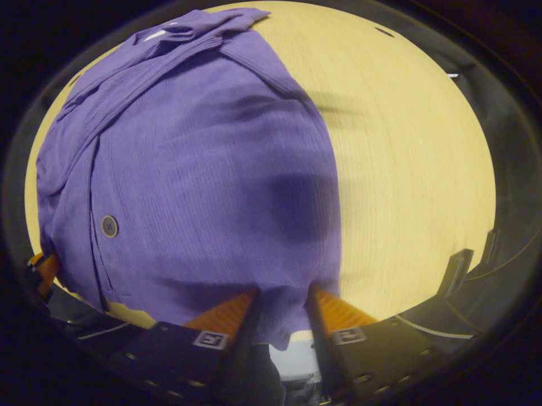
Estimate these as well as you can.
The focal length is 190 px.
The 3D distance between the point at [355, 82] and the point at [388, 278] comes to 0.207m.
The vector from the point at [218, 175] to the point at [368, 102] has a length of 0.144m.
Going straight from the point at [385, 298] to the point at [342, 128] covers 0.178m.
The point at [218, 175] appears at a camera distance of 0.110m.
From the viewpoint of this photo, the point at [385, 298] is 0.127m away.
